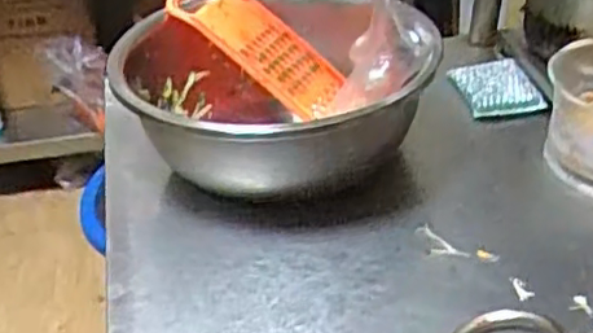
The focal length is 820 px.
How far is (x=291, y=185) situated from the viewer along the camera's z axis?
80.4cm

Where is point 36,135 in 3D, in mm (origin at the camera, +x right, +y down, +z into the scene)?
(-688, -83, 2244)

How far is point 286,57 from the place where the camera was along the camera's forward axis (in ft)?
3.141

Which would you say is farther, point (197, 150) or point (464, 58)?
point (464, 58)

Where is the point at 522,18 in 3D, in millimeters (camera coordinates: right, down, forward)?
(287, -188, 1033)

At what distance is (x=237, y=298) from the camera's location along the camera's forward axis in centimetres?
71.2

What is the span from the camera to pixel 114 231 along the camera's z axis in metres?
0.815

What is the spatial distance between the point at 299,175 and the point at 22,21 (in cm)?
166.2

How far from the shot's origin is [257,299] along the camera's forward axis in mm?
707

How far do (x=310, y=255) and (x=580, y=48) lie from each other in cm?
38.6

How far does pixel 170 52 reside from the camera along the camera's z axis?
97.6 centimetres

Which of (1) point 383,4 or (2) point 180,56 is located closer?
(1) point 383,4

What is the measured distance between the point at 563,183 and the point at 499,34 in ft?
1.043

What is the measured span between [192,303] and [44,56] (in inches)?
61.12

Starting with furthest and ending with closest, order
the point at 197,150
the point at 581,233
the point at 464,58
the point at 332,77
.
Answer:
the point at 464,58 → the point at 332,77 → the point at 581,233 → the point at 197,150

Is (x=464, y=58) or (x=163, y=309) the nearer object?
(x=163, y=309)

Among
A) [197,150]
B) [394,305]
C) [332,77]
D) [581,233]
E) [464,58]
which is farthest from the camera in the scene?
[464,58]

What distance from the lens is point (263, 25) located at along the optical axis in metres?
0.984

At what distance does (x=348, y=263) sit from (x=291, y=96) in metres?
0.265

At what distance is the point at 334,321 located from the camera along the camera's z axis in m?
0.678

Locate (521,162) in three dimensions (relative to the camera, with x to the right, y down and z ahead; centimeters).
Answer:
(25.8, -0.4, 93.5)

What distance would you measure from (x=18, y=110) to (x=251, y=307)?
5.617 feet

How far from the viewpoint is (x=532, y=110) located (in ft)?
3.122
